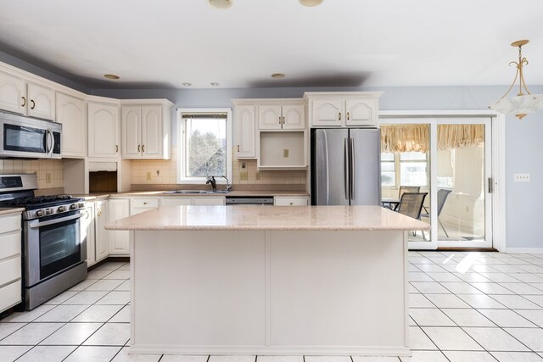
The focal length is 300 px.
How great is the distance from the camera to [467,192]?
15.2 ft

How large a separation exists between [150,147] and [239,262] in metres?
2.95

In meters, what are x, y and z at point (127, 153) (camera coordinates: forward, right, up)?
(4.29, -2.03, 0.38)

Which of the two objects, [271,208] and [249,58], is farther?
[249,58]

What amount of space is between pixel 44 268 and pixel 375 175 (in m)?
3.62

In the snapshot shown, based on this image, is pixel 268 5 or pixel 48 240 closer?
pixel 268 5

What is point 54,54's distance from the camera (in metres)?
3.29

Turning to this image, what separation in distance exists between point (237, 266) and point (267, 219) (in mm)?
372

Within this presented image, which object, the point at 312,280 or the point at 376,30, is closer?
the point at 312,280

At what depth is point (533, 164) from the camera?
4.37 meters

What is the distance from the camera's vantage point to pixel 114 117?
4.17 m

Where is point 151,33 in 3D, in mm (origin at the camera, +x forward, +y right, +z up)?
(2797, -1106, 1360)

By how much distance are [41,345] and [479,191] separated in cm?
545

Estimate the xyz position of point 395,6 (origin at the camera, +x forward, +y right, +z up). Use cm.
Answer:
(235, 96, 135)

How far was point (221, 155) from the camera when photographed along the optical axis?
183 inches

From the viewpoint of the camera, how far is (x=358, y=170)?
379cm

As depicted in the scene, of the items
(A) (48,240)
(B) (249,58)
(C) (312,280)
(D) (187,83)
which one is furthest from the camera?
(D) (187,83)

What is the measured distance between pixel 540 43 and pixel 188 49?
3557 millimetres

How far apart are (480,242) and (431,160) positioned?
1471mm

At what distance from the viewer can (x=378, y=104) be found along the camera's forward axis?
443 centimetres

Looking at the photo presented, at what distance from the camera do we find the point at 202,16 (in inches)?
98.8

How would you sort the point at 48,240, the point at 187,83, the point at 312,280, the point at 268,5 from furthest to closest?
the point at 187,83 > the point at 48,240 > the point at 268,5 > the point at 312,280

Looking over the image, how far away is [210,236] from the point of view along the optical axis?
198cm
